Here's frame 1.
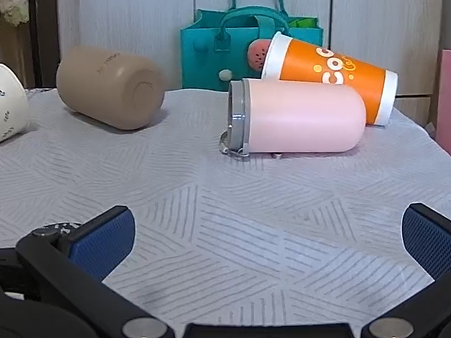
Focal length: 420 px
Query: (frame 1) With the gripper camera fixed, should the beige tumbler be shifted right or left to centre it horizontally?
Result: Right.
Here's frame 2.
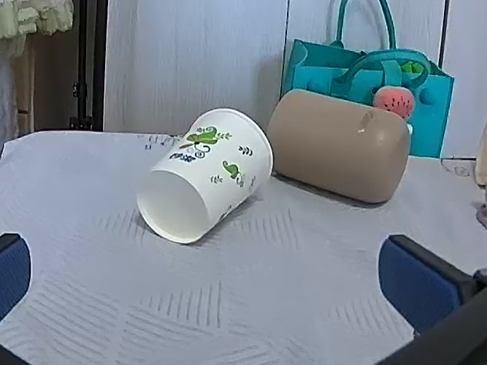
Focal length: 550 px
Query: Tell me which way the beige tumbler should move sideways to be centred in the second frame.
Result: Left.
